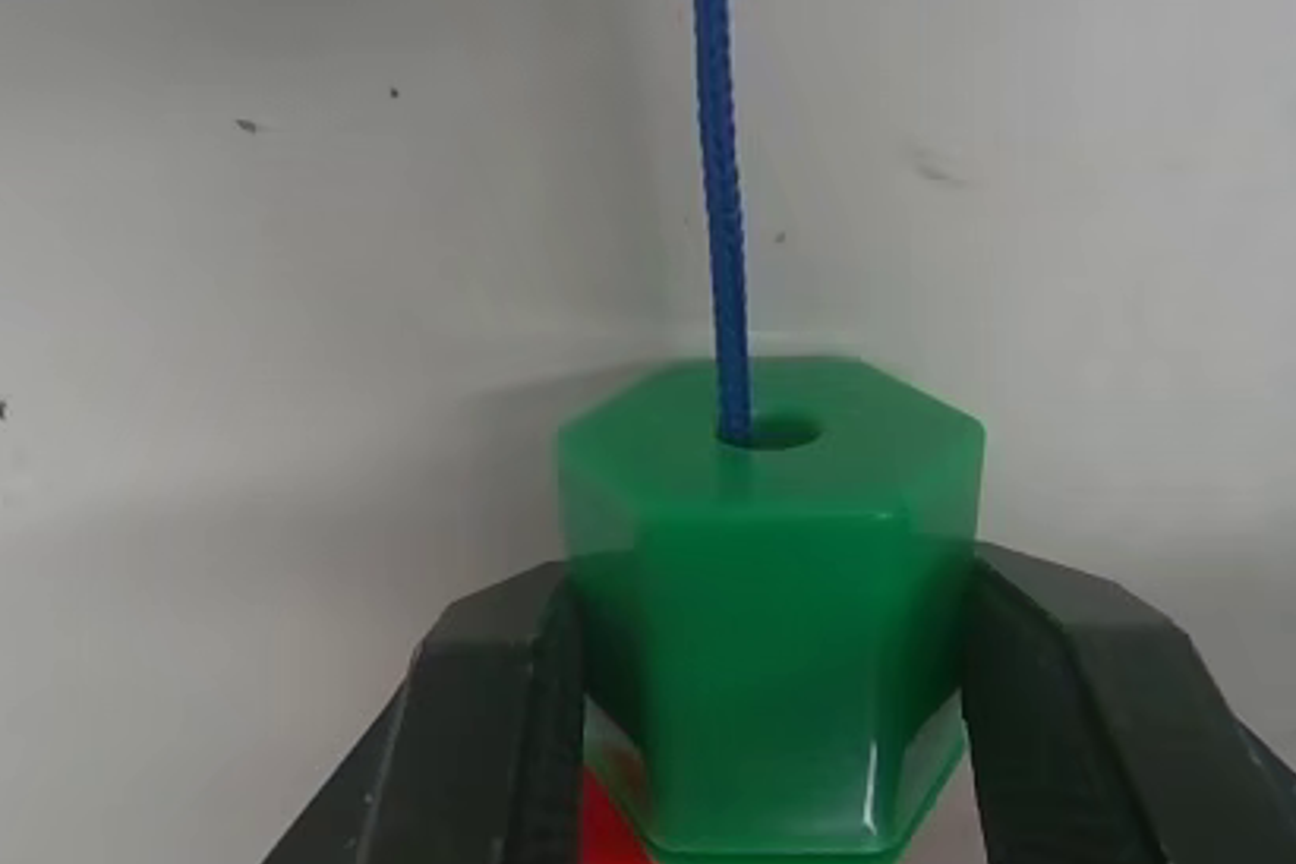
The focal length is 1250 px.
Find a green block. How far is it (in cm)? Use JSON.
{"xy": [767, 591], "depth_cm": 8.2}
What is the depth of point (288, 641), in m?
0.116
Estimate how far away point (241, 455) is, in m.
0.108
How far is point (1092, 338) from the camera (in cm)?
9.8
